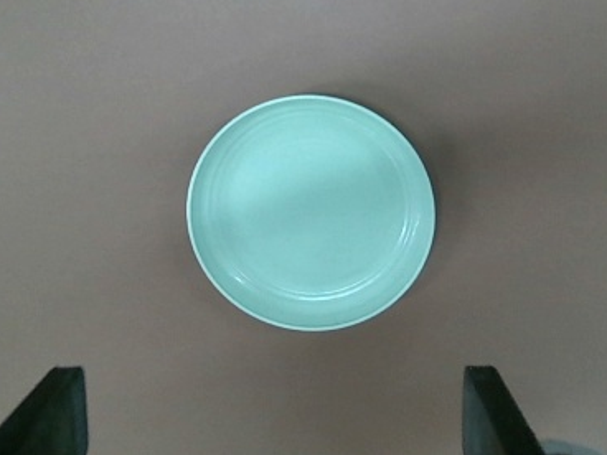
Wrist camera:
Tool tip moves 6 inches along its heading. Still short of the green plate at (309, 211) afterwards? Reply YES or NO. YES
